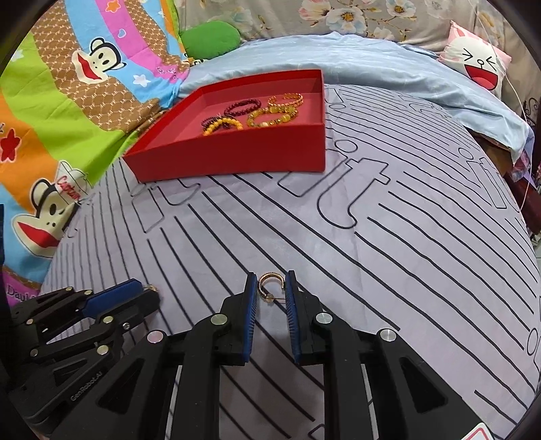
| point (151, 143) vs point (274, 177) depth delta | 59 mm |
| nearer to lens (point (422, 321) / point (312, 206)) | Point (422, 321) |
| point (121, 192) observed depth | 248 mm |
| point (284, 316) depth from viewpoint | 123 mm |
| point (139, 287) observed depth | 143 mm |
| distance from point (312, 206) to point (422, 321) | 121 mm |
| line length point (284, 316) to point (139, 287) | 119 mm |
